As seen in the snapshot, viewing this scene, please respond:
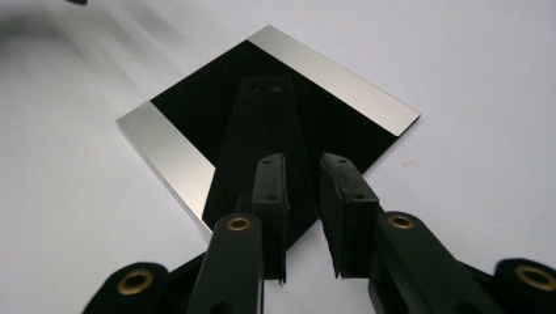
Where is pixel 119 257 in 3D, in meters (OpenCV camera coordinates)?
(-0.092, 0.059, 0.165)

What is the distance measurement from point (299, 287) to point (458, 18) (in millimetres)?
277

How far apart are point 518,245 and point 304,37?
0.219 meters

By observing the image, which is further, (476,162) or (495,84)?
(495,84)

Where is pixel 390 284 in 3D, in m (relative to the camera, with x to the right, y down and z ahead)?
(0.027, 0.031, 0.068)

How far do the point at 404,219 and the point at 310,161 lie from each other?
11.6 centimetres

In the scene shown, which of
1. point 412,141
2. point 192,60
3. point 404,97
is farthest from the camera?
point 192,60

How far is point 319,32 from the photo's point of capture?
0.263m

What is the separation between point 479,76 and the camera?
0.225 m

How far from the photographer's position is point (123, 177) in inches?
7.61

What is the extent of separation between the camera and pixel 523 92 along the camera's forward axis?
0.215 m

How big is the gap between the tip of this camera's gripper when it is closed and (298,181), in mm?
62

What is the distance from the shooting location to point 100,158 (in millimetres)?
202

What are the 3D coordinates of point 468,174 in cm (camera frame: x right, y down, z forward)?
(12.2, 1.2, 18.1)

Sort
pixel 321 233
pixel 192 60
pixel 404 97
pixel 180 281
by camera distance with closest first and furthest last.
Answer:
pixel 180 281 < pixel 321 233 < pixel 404 97 < pixel 192 60

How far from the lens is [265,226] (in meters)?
0.074

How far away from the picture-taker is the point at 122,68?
0.820ft

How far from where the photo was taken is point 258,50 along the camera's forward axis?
249 millimetres

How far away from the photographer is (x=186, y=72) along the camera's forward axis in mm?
243

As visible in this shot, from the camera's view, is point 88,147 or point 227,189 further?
point 88,147

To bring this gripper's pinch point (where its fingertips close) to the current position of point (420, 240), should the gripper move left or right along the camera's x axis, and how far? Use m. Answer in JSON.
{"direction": "right", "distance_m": 0.023}

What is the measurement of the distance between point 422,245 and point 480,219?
0.450 feet

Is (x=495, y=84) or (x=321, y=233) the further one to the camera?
(x=495, y=84)

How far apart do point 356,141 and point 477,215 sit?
0.083m

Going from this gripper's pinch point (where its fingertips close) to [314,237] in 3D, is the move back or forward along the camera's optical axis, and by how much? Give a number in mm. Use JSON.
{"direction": "forward", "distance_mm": 52}

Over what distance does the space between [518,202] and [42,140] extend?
1.076 ft

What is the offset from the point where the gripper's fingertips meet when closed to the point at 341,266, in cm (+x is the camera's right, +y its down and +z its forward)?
(0.9, 2.4, -3.3)
